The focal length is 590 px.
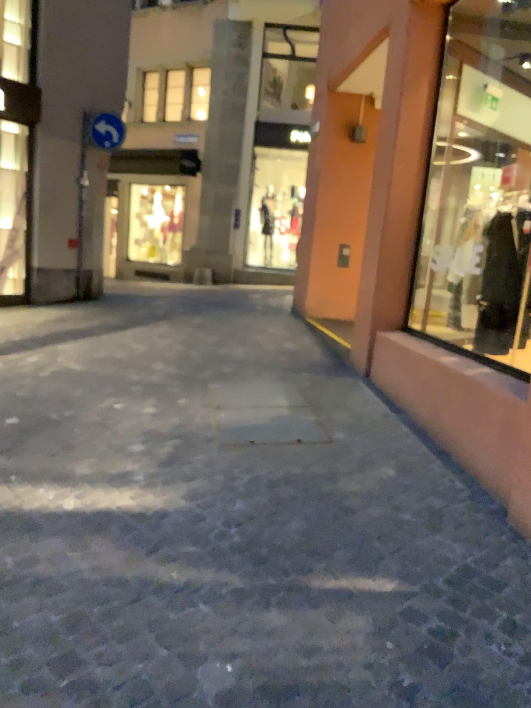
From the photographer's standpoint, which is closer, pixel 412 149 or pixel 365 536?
pixel 365 536

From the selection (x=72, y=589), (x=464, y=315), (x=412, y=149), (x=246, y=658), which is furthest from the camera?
(x=412, y=149)

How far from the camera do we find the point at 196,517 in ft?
8.88

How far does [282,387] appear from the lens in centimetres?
474

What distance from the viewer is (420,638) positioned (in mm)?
1970

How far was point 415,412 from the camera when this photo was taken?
405 cm

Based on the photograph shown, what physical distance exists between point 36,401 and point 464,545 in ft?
10.2

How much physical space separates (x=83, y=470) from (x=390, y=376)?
242 cm

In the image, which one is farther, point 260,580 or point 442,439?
point 442,439

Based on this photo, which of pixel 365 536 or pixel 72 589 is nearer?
pixel 72 589

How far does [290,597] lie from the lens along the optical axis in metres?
2.15

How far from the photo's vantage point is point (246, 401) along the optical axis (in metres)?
4.40

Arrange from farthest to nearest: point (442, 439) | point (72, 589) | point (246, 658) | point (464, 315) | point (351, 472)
point (464, 315) > point (442, 439) > point (351, 472) > point (72, 589) > point (246, 658)

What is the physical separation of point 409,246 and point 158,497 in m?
3.13

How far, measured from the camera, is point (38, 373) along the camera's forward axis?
499 centimetres

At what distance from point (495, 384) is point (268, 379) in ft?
6.77

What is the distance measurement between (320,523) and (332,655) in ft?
2.81

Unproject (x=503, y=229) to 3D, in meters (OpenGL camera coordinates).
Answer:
(1.70, 0.83, -4.23)

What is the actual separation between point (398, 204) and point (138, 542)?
353cm

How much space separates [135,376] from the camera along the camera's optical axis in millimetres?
4961

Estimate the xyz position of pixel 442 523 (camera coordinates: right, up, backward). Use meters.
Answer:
(0.82, -0.81, -2.74)

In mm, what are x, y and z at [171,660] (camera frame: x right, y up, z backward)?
(-283, -959, -1812)

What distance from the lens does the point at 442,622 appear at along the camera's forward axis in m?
2.06
